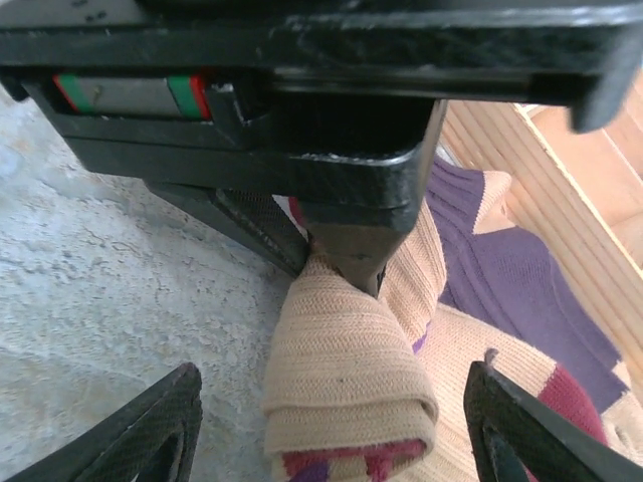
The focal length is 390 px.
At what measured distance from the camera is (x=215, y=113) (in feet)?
0.184

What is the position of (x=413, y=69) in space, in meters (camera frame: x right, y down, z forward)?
(0.010, -0.019, 0.044)

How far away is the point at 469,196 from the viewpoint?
211 millimetres

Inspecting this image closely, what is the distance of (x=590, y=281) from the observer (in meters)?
0.225

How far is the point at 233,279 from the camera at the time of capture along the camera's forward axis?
14.0cm

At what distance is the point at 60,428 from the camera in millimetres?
99

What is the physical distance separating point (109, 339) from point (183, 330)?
2.1 centimetres

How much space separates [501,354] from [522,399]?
97mm

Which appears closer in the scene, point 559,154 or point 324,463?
point 324,463

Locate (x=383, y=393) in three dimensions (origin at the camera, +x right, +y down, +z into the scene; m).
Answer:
(0.014, 0.037, 0.097)

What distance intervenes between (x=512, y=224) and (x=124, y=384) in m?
0.210

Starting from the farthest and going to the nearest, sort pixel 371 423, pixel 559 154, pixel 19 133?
pixel 559 154 → pixel 19 133 → pixel 371 423

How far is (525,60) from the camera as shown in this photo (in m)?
0.040

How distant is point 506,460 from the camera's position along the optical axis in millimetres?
80

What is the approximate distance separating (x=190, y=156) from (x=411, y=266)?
9.3 centimetres

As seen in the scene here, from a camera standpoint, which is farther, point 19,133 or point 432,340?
point 432,340

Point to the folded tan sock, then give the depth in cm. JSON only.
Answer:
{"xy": [342, 382], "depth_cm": 9.9}

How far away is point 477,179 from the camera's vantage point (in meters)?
0.220
